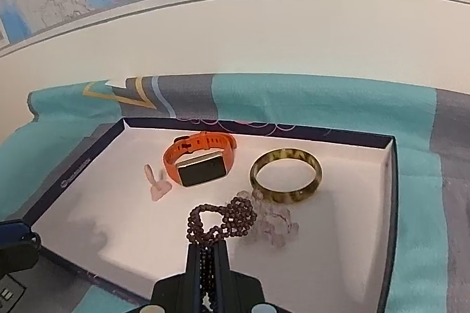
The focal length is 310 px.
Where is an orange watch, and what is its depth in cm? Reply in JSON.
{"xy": [208, 167], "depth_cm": 27.3}
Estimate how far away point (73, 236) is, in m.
0.271
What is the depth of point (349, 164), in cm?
25.2
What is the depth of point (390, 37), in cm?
24.4
